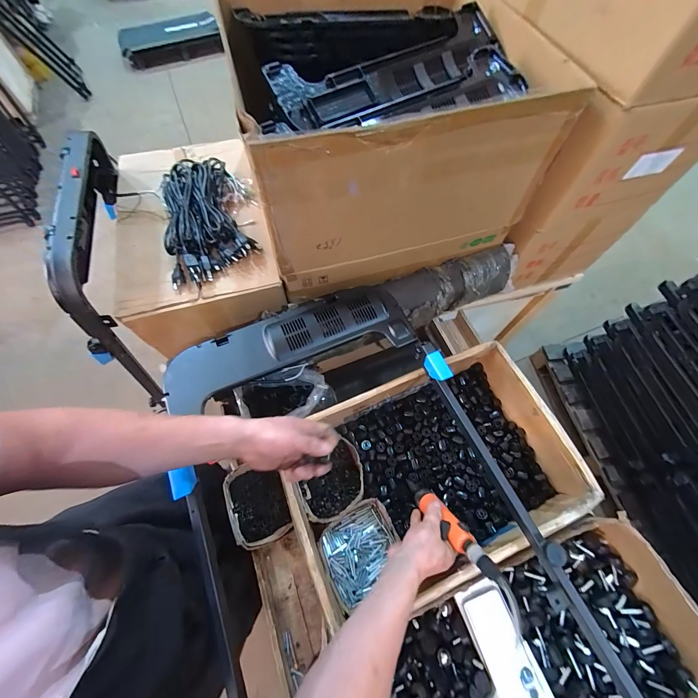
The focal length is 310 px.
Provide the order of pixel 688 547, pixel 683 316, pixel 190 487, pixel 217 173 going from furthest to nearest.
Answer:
pixel 688 547, pixel 683 316, pixel 217 173, pixel 190 487

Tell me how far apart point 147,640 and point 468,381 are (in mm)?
693

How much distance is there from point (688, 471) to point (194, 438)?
56.26 inches

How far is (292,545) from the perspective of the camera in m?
0.698

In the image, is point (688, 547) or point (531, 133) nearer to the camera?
point (531, 133)

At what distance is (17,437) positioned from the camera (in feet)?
1.122

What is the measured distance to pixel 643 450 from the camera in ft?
3.710

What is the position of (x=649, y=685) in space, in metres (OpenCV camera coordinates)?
(0.527, 0.590, 0.545)

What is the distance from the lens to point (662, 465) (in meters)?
1.066

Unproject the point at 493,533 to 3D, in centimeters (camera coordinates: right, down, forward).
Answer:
(28.3, 36.3, 61.0)

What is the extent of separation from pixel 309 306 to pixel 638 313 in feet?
3.796

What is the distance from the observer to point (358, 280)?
72.2 centimetres

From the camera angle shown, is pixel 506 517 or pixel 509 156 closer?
pixel 509 156

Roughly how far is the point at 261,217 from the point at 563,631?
105.4 cm

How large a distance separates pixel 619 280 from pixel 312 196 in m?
1.929

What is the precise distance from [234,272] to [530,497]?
800 mm

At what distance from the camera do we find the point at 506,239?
77.6 cm

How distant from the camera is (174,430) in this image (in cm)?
42.2

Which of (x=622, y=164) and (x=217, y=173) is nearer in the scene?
(x=622, y=164)

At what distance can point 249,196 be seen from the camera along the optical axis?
0.775 m

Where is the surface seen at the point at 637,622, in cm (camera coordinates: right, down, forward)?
(53.4, 50.6, 57.5)

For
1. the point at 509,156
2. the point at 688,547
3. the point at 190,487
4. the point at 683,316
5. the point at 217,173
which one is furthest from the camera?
the point at 688,547

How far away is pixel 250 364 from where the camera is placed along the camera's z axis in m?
0.631
